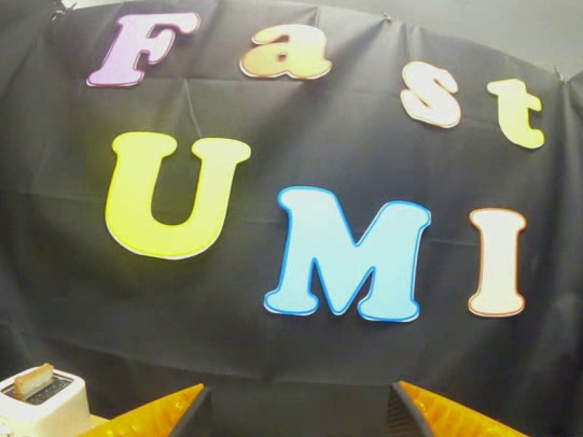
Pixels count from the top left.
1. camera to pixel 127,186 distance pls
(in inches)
Its depth is about 26.7 in.
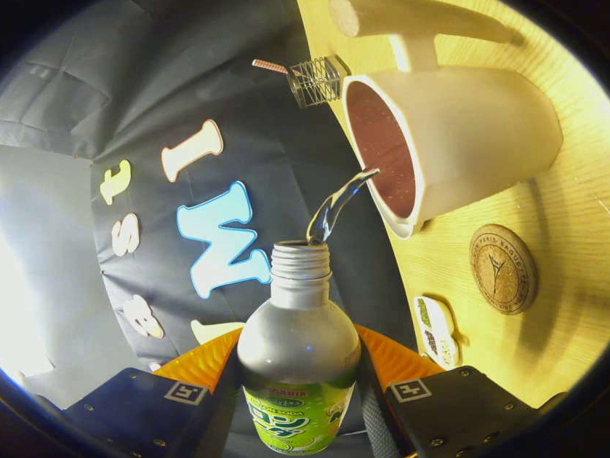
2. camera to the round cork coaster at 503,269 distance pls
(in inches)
Its depth is about 5.6 in.
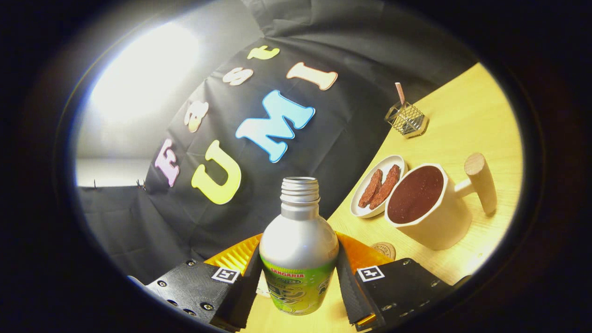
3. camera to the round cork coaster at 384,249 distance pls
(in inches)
Its depth is about 7.5 in.
